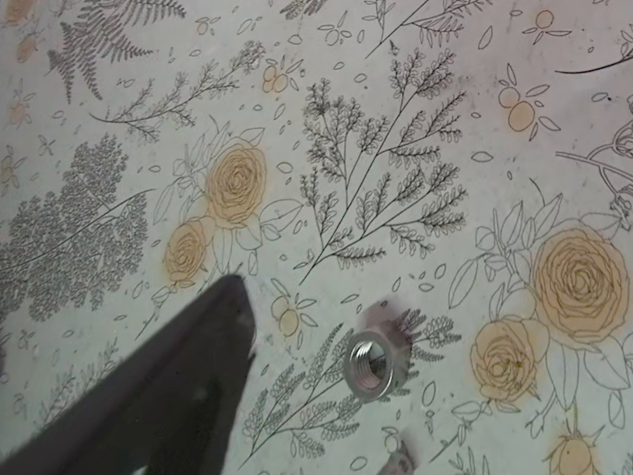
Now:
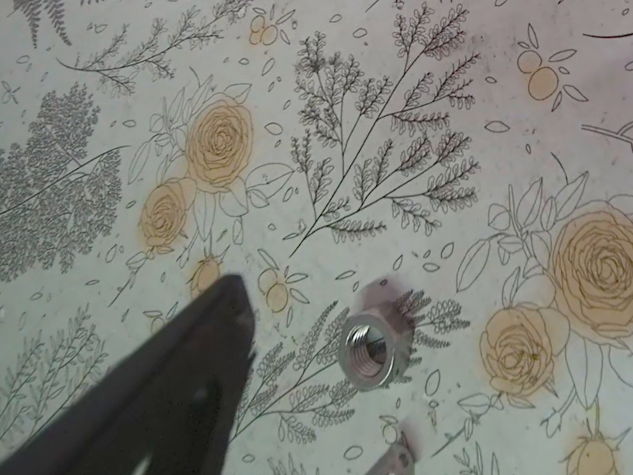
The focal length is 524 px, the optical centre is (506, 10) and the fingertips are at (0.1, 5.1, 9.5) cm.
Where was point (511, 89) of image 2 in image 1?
[494, 123]
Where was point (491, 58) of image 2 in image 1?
[476, 96]
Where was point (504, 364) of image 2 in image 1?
[492, 372]
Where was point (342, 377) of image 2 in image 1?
[347, 393]
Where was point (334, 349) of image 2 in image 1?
[340, 367]
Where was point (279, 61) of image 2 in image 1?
[289, 106]
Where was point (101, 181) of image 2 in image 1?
[129, 223]
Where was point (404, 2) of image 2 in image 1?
[399, 49]
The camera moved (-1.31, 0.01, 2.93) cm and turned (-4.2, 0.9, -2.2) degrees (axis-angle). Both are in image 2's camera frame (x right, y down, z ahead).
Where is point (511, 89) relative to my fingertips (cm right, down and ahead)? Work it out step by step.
Same point in image 1: (494, 123)
Lens distortion: small
Corrected for the turn = (494, 123) rotated by (4.2, -0.9, 2.2) degrees = (482, 83)
Shift in x = 482 − 511 = -29 px
Pixels from centre = 482 − 506 = -24 px
Depth = (focal length × move right − pixels from centre × move ahead) ÷ shift = (524 × (-1.31) − (-24) × 2.93) ÷ (-29) = (-686.44 − (-70.32)) ÷ (-29) = -616.12 ÷ (-29) = 21.2 cm
Right of the camera ≈ 0.2 cm
Down from the camera ≈ 3.0 cm
Offset = (right, down, depth) − fingertips = (0.2, 3.0, 21.2) − (0.1, 5.1, 9.5) = (0.1, -2.1, 11.7) cm
If I closed now, would that point be between the fingertips? no
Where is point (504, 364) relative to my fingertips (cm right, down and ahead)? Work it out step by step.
Same point in image 1: (492, 372)
Lens distortion: small
Corrected for the turn = (492, 372) rotated by (4.2, -0.9, 2.2) degrees = (472, 317)
Shift in y = 317 − 364 = -47 px
Pixels from centre = 317 − 10 = 307 px
Depth = (focal length × move down − pixels from centre × move ahead) ÷ shift = (524 × 0.01 − 307 × 2.93) ÷ (-47) = (5.24 − 899.51) ÷ (-47) = -894.27 ÷ (-47) = 19.0 cm
Right of the camera ≈ 0.0 cm
Down from the camera ≈ 12.0 cm
Offset = (right, down, depth) − fingertips = (0.0, 12.0, 19.0) − (0.1, 5.1, 9.5) = (-0.1, 6.9, 9.5) cm
If I closed now, would that point be between the fingertips? no
